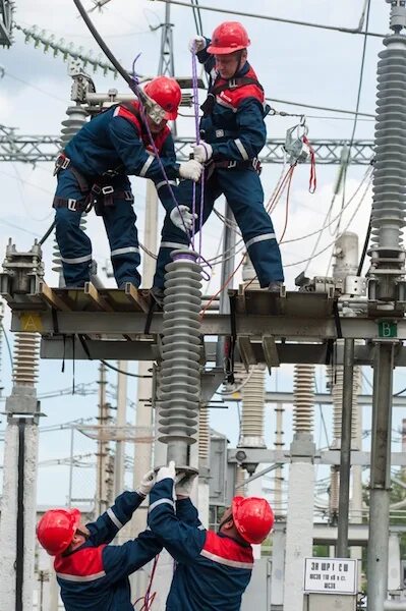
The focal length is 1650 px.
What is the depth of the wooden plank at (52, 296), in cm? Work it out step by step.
Endpoints: (41, 282), (64, 311)
Physical size ≈ 23.4 cm
Size in pixels = √((64 - 41)² + (311 - 282)²) = 37 px
Distance from the camera = focal length × physical size / size in pixels = 1650 × 23.4 / 37 = 1043.5 cm
